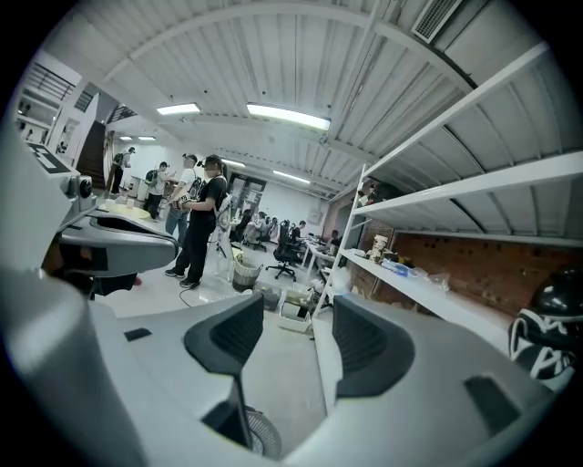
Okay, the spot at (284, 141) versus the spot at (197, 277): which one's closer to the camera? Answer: the spot at (197, 277)
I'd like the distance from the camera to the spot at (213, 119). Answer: 224 centimetres
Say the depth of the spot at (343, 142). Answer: 227 centimetres
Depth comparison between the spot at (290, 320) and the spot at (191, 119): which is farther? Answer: the spot at (191, 119)
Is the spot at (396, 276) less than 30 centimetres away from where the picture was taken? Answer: no
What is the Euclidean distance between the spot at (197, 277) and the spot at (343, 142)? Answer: 320 centimetres
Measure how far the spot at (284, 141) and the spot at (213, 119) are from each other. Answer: 171 centimetres
